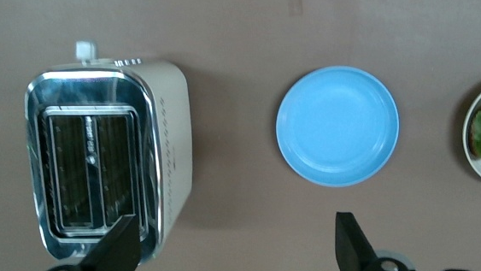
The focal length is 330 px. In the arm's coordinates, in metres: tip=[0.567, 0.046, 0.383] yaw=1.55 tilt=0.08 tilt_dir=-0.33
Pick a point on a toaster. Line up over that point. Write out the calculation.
Toaster: pixel (108, 126)
Spot straight below the gripper: (260, 95)
Error right in the picture ≈ -0.174 m
Error up in the picture ≈ -0.008 m
Picture right, in the arm's axes = (cos(yaw), sin(yaw)) = (cos(1.55), sin(1.55)) = (0.021, 1.000)
Picture up, in the arm's axes = (-sin(yaw), cos(yaw)) = (-1.000, 0.021)
Move = error right · picture right + error up · picture up = -0.174 · (0.021, 1.000) + (-0.008) · (-1.000, 0.021) = (0.004, -0.174) m
Goal = tip + move = (0.567, 0.046) + (0.004, -0.174) = (0.571, -0.128) m
Length of the move = √(0.004² + (-0.174)²) = 0.174 m
Already lined up (within 0.02 m)? 0.174 ≥ 0.02, so no
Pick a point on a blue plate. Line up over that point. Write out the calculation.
Blue plate: pixel (338, 115)
Spot straight below the gripper: (260, 95)
Error right in the picture ≈ 0.129 m
Error up in the picture ≈ -0.034 m
Picture right, in the arm's axes = (cos(yaw), sin(yaw)) = (cos(1.55), sin(1.55)) = (0.021, 1.000)
Picture up, in the arm's axes = (-sin(yaw), cos(yaw)) = (-1.000, 0.021)
Move = error right · picture right + error up · picture up = 0.129 · (0.021, 1.000) + (-0.034) · (-1.000, 0.021) = (0.037, 0.128) m
Goal = tip + move = (0.567, 0.046) + (0.037, 0.128) = (0.604, 0.174) m
Length of the move = √(0.037² + 0.128²) = 0.133 m
Already lined up (within 0.02 m)? 0.133 ≥ 0.02, so no
